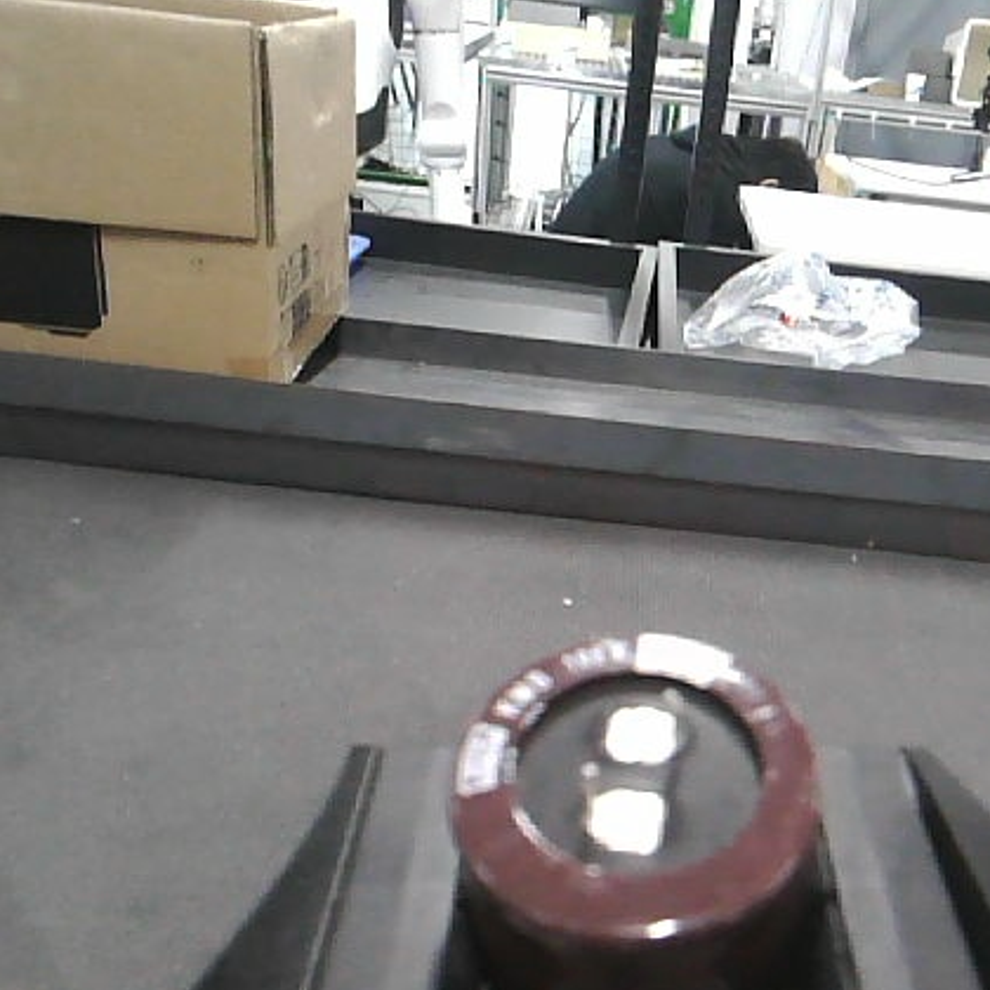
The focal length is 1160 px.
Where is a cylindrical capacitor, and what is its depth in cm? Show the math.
Location: (635, 819)
Edges: (465, 876), (812, 876)
Size in the image = 812 - 465 = 347 px
Physical size: about 2.7 cm
Distance = focal length * physical size / size in the image = 1160 * 2.7 / 347 = 9.0 cm
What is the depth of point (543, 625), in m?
0.664
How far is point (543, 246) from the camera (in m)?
1.667
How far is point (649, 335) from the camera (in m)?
1.412
